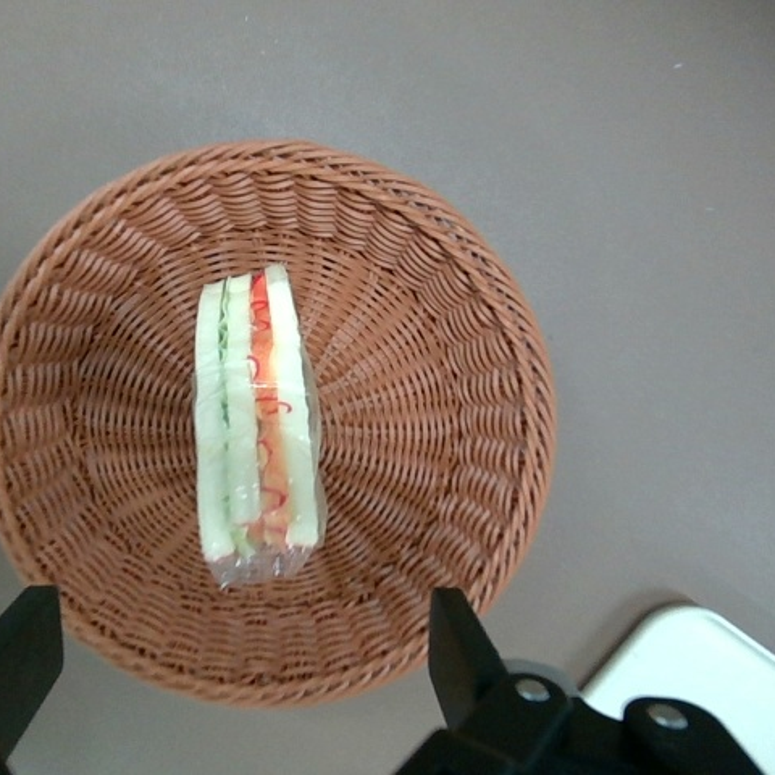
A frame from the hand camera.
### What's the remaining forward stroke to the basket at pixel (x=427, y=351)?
194 mm

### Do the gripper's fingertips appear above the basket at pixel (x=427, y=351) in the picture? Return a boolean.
false

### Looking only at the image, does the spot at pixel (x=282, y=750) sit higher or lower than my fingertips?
lower

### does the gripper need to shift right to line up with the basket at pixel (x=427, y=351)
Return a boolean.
true

